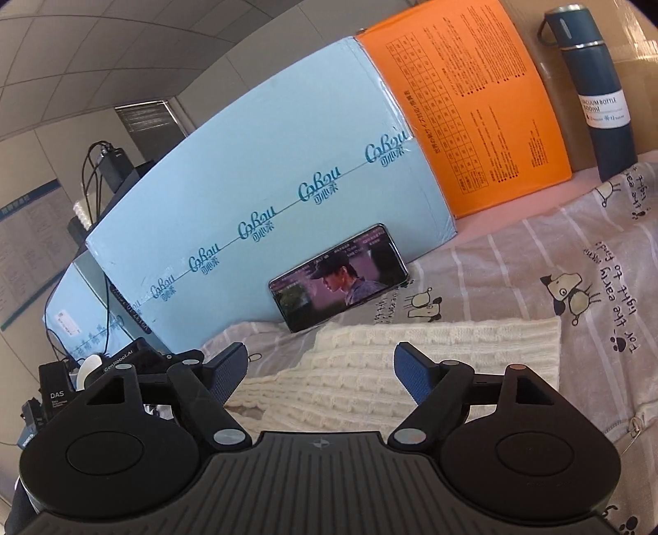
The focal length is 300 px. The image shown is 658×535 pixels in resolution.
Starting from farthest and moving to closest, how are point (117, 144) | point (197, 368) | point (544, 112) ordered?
point (117, 144), point (544, 112), point (197, 368)

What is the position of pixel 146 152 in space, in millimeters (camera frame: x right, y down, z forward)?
(-2012, -1420, 2982)

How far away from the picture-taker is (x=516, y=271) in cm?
24.9

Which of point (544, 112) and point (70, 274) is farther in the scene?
point (70, 274)

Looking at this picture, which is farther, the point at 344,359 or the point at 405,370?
the point at 344,359

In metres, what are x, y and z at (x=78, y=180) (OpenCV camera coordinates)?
(-2.194, -0.856, 2.073)

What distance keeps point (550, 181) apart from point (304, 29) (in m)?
3.997

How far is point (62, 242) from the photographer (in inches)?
71.72

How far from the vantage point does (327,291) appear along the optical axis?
0.371m

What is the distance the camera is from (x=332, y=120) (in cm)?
30.8

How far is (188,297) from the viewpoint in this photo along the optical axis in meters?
0.410

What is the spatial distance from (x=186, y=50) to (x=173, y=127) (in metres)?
1.216

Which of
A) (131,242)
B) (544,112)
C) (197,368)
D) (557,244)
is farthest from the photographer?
(131,242)

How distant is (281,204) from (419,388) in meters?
0.286

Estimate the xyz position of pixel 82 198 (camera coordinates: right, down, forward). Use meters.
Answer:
(-0.449, -0.142, 0.445)

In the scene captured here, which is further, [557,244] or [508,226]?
[508,226]

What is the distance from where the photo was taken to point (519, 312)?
0.191 m

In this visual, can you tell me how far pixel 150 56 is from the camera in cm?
217.3

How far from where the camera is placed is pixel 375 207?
1.142 feet

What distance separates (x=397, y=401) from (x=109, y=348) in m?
0.613

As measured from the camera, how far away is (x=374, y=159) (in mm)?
325

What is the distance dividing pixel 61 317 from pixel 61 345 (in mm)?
176

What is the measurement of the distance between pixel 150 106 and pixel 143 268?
4.114 m
